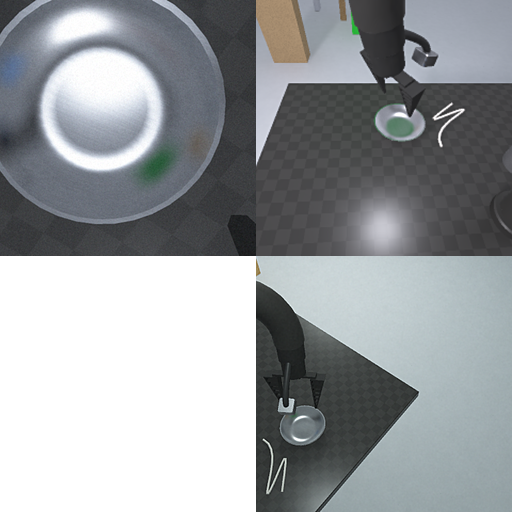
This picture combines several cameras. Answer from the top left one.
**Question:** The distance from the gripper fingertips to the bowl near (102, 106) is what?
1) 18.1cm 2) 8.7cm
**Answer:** 2) 8.7cm

